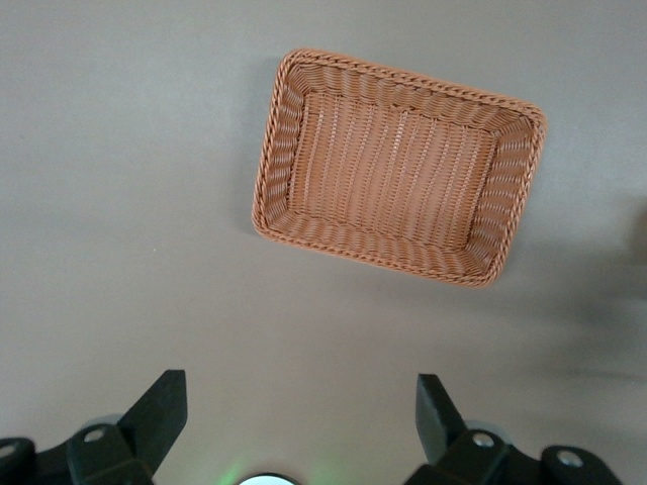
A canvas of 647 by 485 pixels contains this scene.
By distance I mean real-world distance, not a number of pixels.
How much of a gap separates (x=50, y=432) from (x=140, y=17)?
698mm

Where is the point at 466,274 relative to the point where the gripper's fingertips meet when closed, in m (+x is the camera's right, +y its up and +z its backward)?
(0.202, 0.025, -0.371)

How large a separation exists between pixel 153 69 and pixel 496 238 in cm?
52.9

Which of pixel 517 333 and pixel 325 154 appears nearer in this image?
pixel 325 154

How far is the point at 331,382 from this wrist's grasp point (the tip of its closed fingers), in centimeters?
50.4

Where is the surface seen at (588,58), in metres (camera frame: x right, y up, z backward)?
(0.351, 0.253, -0.521)

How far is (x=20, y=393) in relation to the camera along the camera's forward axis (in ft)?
2.189

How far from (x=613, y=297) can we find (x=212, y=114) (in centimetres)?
65.7

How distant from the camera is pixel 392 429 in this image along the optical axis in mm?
658

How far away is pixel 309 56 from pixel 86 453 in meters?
0.475

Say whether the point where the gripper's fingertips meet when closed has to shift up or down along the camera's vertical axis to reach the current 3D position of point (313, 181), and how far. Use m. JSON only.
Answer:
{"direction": "up", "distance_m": 0.157}

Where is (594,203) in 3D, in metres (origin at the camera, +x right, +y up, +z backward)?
(0.389, 0.063, -0.563)

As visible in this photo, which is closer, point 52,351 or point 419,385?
point 419,385

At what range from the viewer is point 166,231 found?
595 mm

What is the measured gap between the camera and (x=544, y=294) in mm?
597

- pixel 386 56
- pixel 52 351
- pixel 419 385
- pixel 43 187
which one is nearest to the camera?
pixel 419 385

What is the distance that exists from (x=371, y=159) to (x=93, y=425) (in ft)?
1.633

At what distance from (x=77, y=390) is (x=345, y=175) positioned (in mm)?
579

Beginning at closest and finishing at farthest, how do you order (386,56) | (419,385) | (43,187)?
(419,385), (386,56), (43,187)

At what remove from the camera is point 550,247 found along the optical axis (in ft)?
1.904

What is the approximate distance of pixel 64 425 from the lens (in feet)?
2.228

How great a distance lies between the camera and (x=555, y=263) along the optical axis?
585mm

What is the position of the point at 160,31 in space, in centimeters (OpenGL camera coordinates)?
(-22.8, 29.5, -53.3)

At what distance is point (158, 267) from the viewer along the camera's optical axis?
608mm

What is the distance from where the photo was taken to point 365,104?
541 millimetres

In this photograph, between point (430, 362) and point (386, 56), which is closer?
point (386, 56)

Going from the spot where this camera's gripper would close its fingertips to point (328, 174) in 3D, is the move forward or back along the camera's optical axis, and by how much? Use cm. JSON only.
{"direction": "forward", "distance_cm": 40.1}
